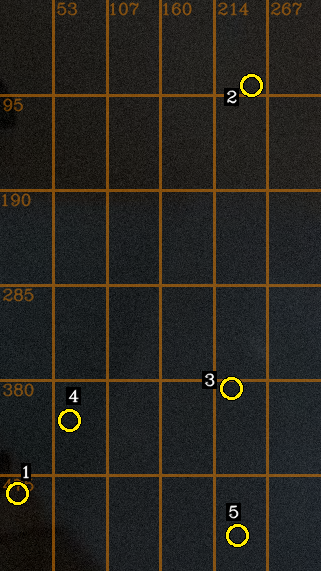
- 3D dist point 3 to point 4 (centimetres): 3.0
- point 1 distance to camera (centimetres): 12.6
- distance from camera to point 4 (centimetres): 12.2
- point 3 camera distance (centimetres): 12.4
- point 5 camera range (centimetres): 13.3
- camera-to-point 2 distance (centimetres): 11.0
